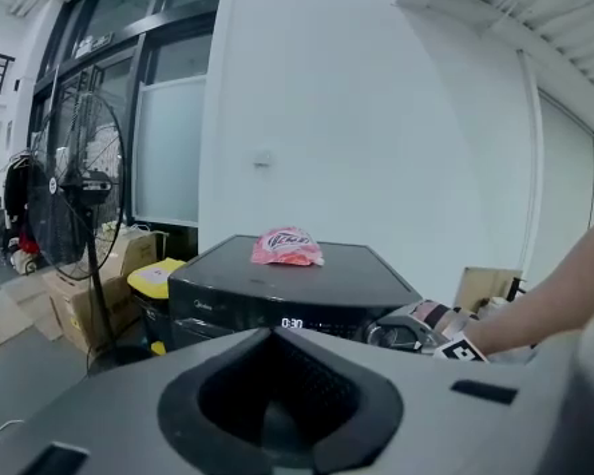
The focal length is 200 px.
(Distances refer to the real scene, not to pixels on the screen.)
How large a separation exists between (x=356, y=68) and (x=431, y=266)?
1225 millimetres

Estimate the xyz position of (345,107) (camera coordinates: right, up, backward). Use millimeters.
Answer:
(279, 688, -964)

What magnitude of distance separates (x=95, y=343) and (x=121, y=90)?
2.187 m

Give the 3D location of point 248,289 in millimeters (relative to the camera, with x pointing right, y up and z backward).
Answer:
(-100, -111, -409)

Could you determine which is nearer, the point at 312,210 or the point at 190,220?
the point at 312,210

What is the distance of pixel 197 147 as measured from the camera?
1.332m

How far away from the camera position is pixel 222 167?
1.061m

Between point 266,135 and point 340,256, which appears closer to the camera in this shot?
point 340,256

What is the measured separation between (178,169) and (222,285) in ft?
4.587

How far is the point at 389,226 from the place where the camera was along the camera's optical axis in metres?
1.107

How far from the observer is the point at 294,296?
1.334 ft

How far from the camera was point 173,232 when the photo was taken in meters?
1.522

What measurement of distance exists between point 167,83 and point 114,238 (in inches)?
53.67

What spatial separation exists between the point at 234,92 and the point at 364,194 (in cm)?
93.4

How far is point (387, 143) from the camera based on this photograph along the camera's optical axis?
1003mm

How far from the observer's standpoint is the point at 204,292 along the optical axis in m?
0.402

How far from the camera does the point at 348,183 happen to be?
106.2 centimetres

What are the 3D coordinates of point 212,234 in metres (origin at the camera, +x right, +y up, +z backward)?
(-0.501, 0.013, -1.126)

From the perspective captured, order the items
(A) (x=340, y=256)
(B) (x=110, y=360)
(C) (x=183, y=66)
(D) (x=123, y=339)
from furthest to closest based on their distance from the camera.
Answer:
(C) (x=183, y=66) → (D) (x=123, y=339) → (B) (x=110, y=360) → (A) (x=340, y=256)

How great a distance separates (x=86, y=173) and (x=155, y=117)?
3.727 feet

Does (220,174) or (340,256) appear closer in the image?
(340,256)

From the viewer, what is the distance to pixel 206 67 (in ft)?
4.027

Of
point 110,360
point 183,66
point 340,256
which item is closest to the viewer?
point 340,256
